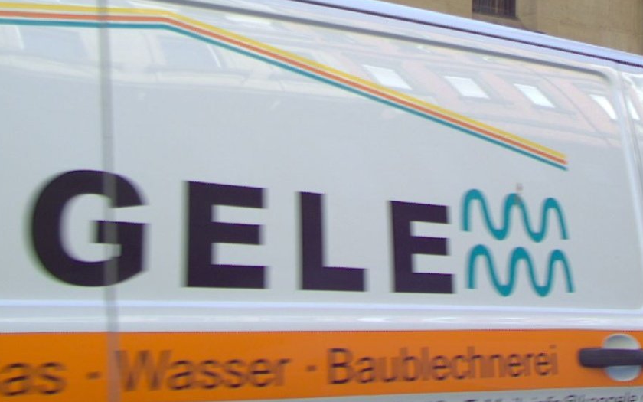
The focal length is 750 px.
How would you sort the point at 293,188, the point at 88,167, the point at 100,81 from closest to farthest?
the point at 88,167, the point at 100,81, the point at 293,188

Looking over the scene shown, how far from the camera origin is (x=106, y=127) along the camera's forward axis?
1.29m

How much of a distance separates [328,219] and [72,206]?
368 millimetres

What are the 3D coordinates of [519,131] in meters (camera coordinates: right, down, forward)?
(0.40, -0.13, 1.47)

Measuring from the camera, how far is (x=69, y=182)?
3.90ft

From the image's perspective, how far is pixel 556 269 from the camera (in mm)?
1585

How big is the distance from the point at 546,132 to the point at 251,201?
2.17 feet

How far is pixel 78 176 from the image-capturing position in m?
1.26

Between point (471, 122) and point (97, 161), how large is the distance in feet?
2.25

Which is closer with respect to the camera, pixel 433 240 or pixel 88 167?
pixel 88 167

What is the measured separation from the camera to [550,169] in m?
1.52

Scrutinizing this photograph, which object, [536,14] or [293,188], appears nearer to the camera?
[293,188]

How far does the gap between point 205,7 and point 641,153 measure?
3.62 feet

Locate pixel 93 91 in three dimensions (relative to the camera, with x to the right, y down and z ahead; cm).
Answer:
(-37, -17, 129)

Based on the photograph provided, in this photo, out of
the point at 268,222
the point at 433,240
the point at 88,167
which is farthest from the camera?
the point at 433,240

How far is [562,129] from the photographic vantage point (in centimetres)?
163

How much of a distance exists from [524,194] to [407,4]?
41 centimetres

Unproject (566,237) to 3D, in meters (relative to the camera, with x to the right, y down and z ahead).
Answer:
(0.51, 0.07, 1.51)

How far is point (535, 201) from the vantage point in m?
1.44

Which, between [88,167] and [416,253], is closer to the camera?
[88,167]

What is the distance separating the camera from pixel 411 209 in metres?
1.47

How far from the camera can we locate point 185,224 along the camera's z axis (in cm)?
127

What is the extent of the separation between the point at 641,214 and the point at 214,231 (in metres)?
1.04
